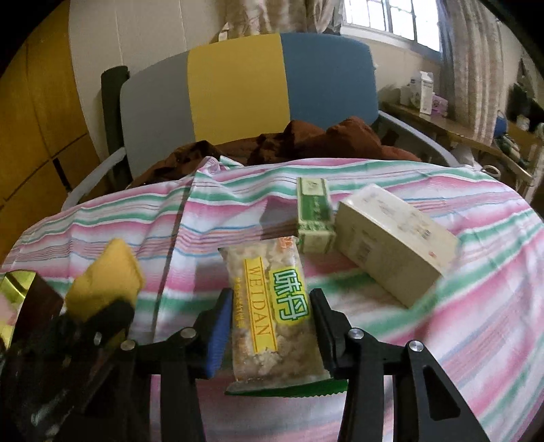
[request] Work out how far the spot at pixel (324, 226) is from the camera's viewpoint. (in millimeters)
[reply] 164 millimeters
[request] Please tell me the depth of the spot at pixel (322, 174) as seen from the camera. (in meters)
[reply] 0.268 meters
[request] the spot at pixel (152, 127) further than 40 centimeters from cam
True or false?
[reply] true
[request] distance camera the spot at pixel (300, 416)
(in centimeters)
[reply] 8.9 centimeters
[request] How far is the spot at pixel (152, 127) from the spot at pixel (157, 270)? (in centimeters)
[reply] 81.2 centimeters
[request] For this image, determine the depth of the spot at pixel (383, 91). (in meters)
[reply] 0.818 meters
